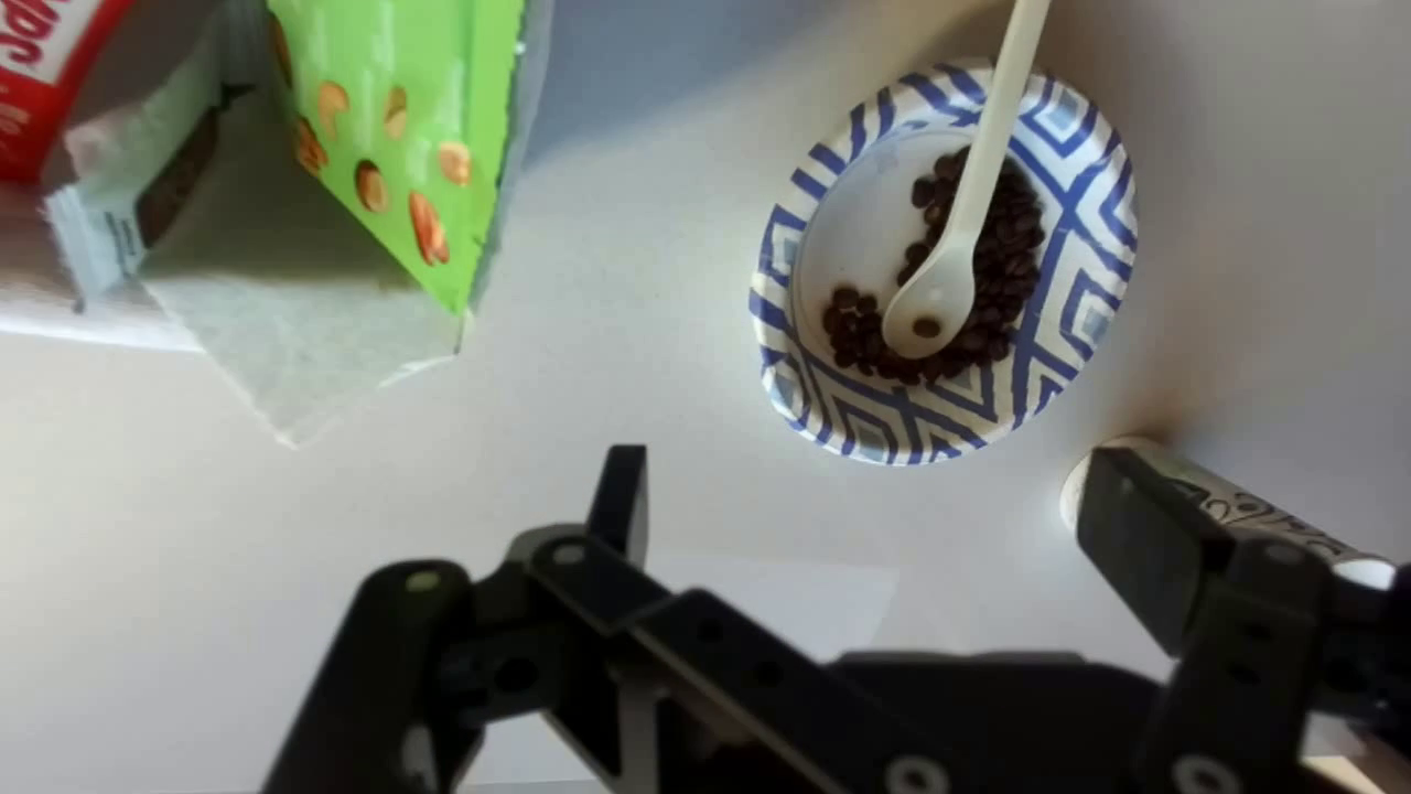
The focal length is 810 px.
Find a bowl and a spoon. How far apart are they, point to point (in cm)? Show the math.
Bowl: pixel (844, 218), depth: about 30.4 cm
Spoon: pixel (928, 310), depth: about 32.5 cm
Offset in the image plane: about 4.9 cm
Depth offset = 32.5 - 30.4 = 2.1 cm
Straight-line distance = sqrt(offset in the image plane^2 + depth offset^2) = sqrt(4.9^2 + 2.1^2) = 5.3 cm
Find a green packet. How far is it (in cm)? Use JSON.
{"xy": [394, 67], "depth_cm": 14.9}
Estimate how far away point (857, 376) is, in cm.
33.3
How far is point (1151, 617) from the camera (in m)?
0.136
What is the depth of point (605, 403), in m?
0.316
